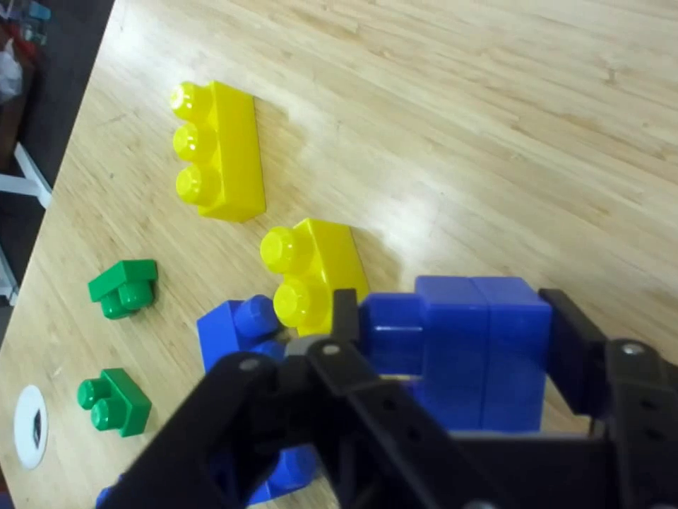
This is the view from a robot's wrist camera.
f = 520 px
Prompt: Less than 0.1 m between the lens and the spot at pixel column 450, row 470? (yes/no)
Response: yes

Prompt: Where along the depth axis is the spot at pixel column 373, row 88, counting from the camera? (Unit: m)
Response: 0.328 m

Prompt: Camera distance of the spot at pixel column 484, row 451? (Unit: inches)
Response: 3.6 in

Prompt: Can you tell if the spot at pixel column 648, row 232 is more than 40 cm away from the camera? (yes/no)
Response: no

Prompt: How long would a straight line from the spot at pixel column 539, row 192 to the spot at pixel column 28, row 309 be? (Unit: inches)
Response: 25.0 in

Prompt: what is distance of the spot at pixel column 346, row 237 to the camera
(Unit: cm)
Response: 32.0 cm

